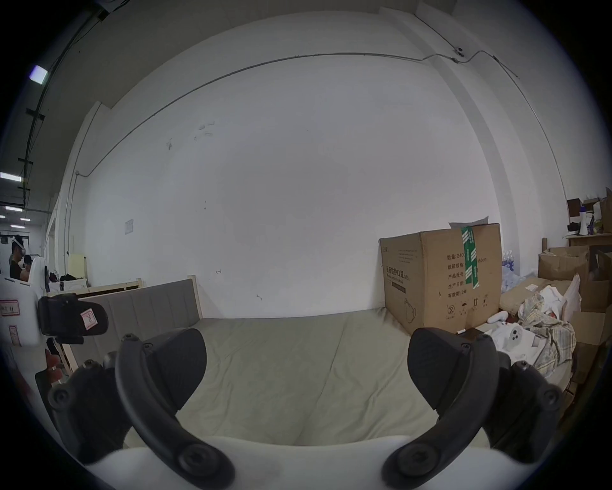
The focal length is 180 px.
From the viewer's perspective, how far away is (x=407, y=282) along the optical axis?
0.79 meters

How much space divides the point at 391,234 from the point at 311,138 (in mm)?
977

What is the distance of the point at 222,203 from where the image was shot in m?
1.36

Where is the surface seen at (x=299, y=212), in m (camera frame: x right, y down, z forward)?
(-0.044, -0.236, 1.294)

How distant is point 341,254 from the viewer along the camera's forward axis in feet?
4.12

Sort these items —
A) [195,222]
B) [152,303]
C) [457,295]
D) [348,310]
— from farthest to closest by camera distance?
[195,222] > [348,310] > [152,303] > [457,295]

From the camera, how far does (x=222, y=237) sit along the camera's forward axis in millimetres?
1353

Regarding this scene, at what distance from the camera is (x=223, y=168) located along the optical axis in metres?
1.37

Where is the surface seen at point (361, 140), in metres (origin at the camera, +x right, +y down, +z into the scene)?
(0.447, -0.843, 1.255)

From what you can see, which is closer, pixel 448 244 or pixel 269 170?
pixel 448 244

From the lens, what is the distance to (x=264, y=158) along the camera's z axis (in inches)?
52.54

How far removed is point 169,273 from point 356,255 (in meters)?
1.69

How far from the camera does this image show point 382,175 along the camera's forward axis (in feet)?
4.05

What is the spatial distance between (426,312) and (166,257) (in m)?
2.02

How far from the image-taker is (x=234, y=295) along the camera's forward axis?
132.8cm

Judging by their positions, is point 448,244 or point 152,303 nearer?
point 448,244

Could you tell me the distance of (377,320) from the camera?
97.8 cm

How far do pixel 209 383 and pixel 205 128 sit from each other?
206.1cm

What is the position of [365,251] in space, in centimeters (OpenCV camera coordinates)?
(42.2, 4.7, 124.0)

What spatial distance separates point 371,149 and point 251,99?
1.28m

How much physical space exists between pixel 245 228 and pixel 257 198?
24.3 cm

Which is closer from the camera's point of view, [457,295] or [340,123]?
[457,295]

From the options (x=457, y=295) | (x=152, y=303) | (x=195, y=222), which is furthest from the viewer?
(x=195, y=222)
